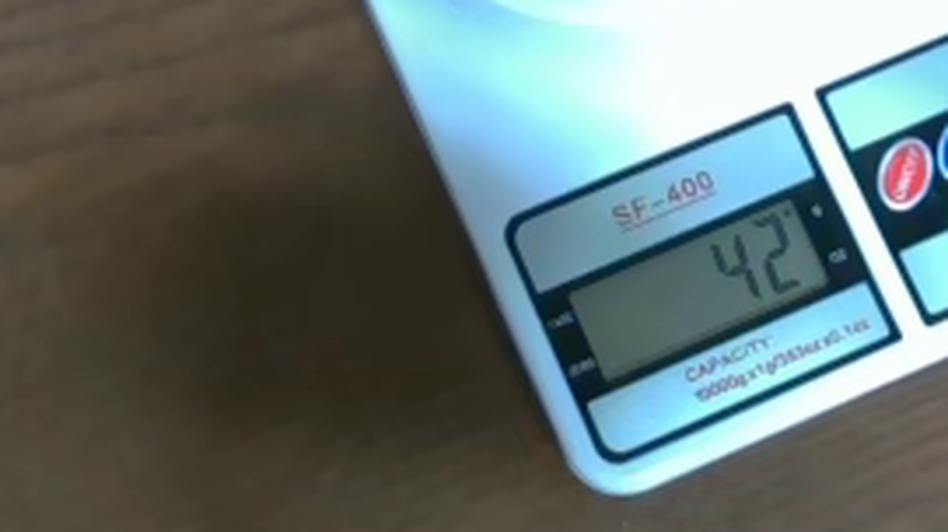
Prompt: If you cut the photo in half but wanted to keep the grey display, which half would you throw away, right or left?
Response: Left

Prompt: After a quarter turn to the left, which edge would the grey display be closer to, the top or bottom?
Response: Top

